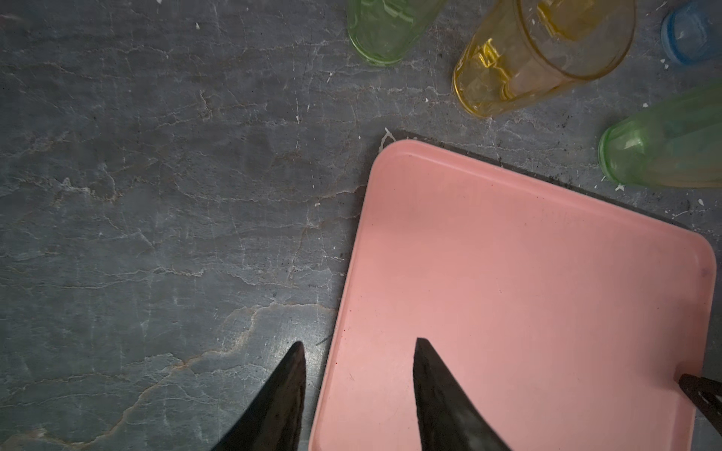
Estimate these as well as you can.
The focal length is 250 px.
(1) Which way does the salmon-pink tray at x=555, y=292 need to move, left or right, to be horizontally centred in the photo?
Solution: Left.
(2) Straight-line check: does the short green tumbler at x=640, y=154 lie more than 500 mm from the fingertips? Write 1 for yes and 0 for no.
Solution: 0
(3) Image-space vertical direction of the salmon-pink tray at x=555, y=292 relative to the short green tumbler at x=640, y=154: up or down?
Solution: Down.
